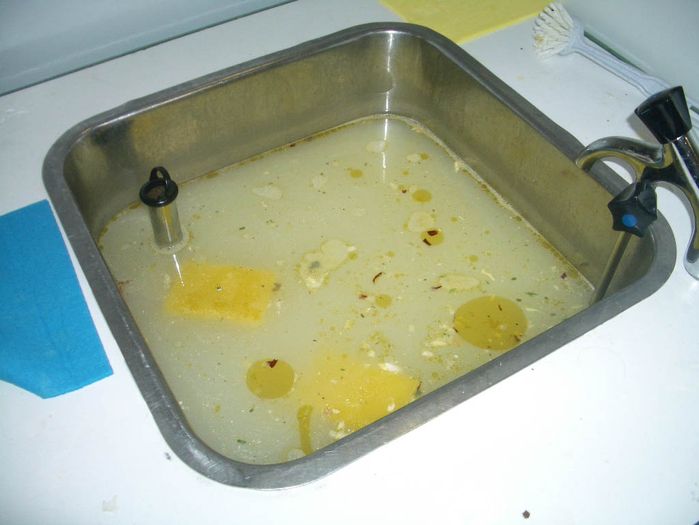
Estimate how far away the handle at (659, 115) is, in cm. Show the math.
Endpoints: (634, 113), (683, 89)
Actual size ≈ 4.2 cm
Apparent size = √((683 − 634)² + (113 − 89)²) = 55 px
Focal length ≈ 710 px
Depth = focal length × actual size ÷ apparent size = 710 × 4.2 ÷ 55 = 54.2 cm
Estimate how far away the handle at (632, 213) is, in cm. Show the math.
Endpoints: (640, 182), (640, 237)
Actual size ≈ 4.5 cm
Apparent size = 237 − 182 = 55 px
Depth = focal length × actual size ÷ apparent size = 710 × 4.5 ÷ 55 = 58.1 cm
